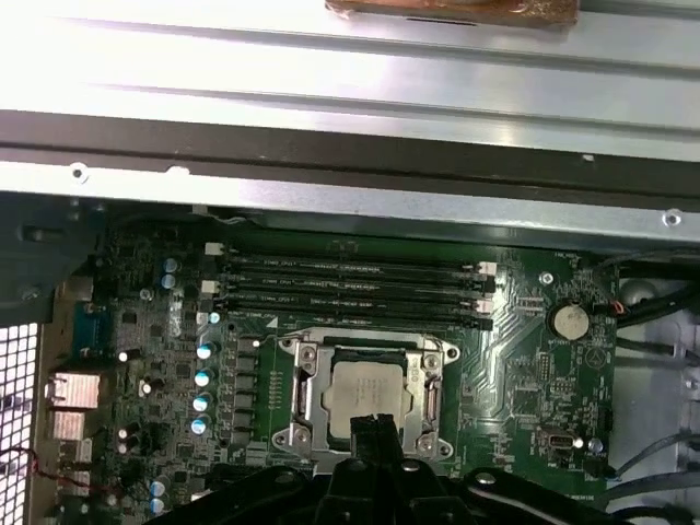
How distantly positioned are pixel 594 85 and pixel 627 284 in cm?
12.9

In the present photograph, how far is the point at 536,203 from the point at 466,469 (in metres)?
0.199

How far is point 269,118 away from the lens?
0.896 feet

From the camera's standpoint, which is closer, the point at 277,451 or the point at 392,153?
the point at 392,153

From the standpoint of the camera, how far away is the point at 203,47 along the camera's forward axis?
0.887ft

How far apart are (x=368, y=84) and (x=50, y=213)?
191 millimetres

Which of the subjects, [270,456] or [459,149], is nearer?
[459,149]

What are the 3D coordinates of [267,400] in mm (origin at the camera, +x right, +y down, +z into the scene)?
(-46, 76, 246)

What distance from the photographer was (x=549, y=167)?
0.322 feet

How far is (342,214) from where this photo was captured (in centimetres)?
10.1

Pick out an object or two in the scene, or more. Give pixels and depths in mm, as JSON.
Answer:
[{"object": "cpu", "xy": [369, 392], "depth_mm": 239}]

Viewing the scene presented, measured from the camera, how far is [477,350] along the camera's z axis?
249 mm

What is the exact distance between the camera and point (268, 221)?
0.241 meters

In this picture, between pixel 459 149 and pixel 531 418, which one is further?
pixel 531 418

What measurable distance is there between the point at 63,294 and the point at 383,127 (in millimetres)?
204

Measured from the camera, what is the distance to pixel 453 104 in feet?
0.900

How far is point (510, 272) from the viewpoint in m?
0.250

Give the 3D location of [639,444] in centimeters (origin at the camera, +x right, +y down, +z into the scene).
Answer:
(17.9, 10.9, 26.3)
